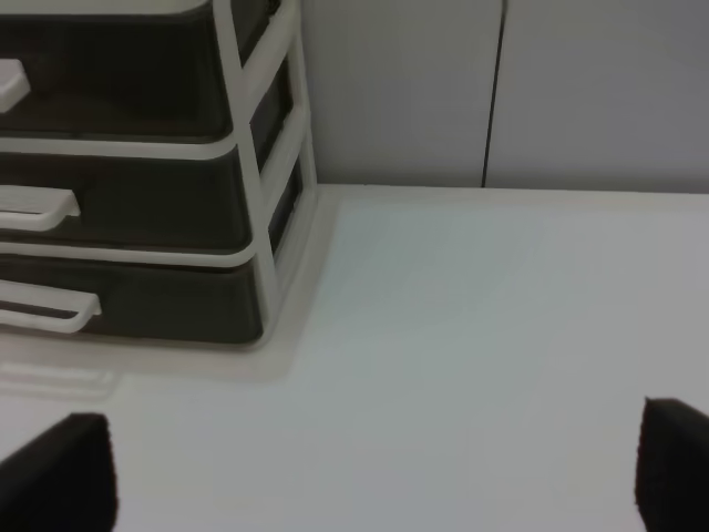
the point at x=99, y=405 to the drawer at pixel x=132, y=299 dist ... 3.1in
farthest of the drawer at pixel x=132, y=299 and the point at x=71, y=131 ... the drawer at pixel x=132, y=299
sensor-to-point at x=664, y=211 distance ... 24.7in
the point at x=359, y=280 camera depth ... 22.3in
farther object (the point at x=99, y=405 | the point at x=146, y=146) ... the point at x=99, y=405
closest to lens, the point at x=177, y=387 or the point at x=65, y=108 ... the point at x=65, y=108
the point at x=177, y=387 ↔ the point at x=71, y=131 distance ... 7.7in
